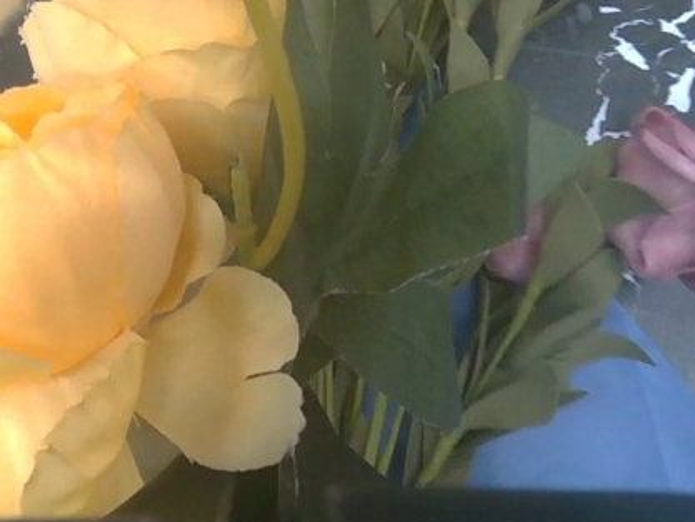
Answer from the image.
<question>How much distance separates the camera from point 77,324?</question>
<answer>The distance between the lens and point 77,324 is 0.083 meters.</answer>
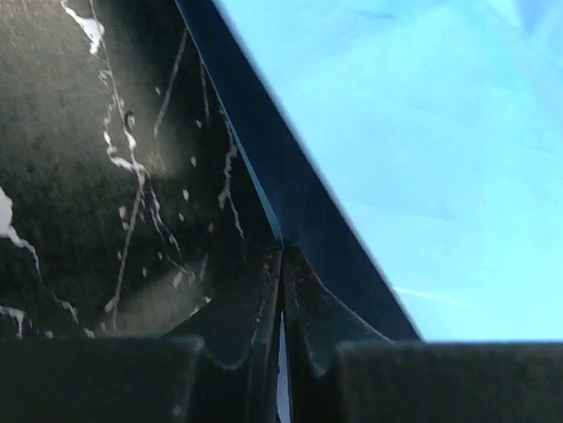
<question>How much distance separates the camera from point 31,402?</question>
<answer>The distance between the lens and point 31,402 is 0.031 meters.</answer>
